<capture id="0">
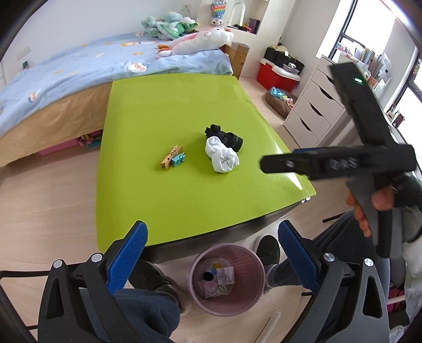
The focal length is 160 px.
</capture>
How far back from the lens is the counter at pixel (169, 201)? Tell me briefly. Somewhere near 0.258 metres.
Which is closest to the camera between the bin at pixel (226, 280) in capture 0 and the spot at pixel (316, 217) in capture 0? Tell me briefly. Looks like the bin at pixel (226, 280) in capture 0.
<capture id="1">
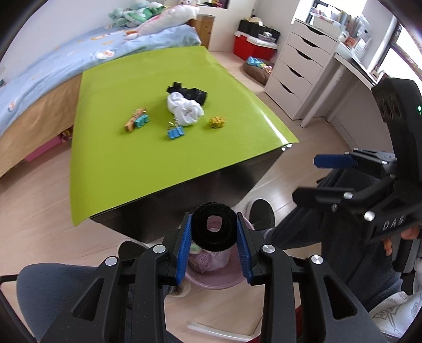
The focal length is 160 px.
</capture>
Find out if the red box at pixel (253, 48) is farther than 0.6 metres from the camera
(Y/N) Y
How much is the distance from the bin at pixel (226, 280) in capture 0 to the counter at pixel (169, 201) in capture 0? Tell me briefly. It's about 0.415 metres.
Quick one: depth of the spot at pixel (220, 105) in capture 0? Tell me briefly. Somewhere near 0.446 metres.
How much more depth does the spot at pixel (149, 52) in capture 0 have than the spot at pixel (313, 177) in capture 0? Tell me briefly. About 0.524 metres.
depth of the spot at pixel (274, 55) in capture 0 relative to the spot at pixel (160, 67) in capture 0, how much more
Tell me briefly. Around 0.789 metres deeper.
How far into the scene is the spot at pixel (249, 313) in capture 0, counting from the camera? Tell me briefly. About 0.460 metres.
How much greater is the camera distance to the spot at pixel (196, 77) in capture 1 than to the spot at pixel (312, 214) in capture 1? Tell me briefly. Around 0.111 metres deeper.
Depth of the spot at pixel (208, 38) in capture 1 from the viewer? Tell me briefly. 0.516 metres from the camera.
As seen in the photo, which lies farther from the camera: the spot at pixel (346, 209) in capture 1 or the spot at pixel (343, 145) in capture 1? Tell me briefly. The spot at pixel (343, 145) in capture 1, it's more distant.
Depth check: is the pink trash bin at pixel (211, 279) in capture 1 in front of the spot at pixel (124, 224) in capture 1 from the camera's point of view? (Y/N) N
